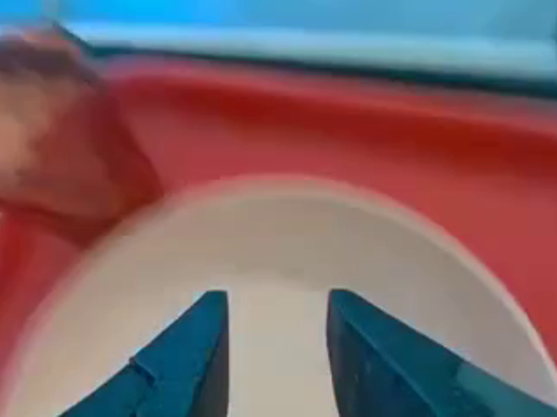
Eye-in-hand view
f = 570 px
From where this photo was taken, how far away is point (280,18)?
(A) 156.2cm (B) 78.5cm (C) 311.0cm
A
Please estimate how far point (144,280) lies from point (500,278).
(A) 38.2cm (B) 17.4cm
B
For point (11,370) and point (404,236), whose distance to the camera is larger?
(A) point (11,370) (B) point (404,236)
A
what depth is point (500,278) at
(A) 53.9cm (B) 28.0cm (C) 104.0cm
B
